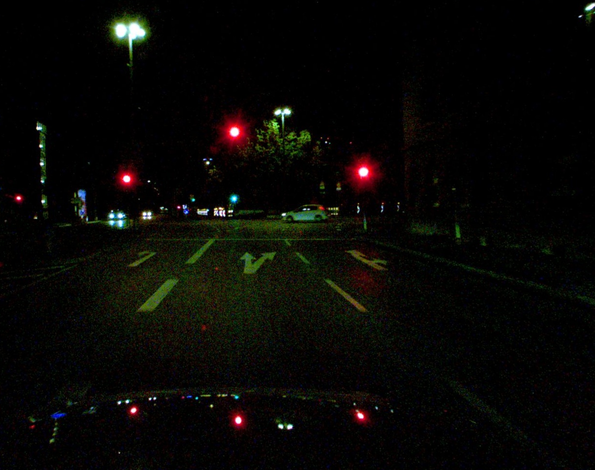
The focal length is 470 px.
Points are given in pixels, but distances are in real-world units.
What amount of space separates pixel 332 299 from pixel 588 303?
3.69 metres

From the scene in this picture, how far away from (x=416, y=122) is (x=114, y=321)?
58.1 ft

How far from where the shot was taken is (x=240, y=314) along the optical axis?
684cm

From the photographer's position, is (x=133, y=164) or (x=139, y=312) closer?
(x=139, y=312)

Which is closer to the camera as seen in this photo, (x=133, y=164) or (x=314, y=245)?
(x=314, y=245)

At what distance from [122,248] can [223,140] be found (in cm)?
1254

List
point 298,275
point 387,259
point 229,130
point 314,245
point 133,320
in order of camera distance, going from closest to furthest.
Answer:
point 133,320 < point 298,275 < point 387,259 < point 314,245 < point 229,130

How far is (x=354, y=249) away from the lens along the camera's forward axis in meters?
17.2

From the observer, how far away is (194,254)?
15.4m

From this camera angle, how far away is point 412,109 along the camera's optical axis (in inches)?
844

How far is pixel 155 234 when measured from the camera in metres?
26.6

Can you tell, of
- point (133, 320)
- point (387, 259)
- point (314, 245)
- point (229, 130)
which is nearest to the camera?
point (133, 320)

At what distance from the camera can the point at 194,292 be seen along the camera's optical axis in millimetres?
8626

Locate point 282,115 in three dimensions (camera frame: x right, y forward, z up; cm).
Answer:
(-171, 5501, 1377)

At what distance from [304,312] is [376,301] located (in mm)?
1443

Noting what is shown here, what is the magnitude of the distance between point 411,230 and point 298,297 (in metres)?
15.0

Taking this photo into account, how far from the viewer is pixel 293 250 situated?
16.8 metres

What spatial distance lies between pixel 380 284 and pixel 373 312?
2741 mm

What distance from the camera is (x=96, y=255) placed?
13.9 metres

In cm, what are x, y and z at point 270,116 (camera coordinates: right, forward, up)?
(-327, 5757, 1438)

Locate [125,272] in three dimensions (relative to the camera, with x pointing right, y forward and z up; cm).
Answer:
(-411, 1092, -92)

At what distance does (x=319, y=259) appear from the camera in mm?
14053

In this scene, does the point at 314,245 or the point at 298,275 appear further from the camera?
the point at 314,245
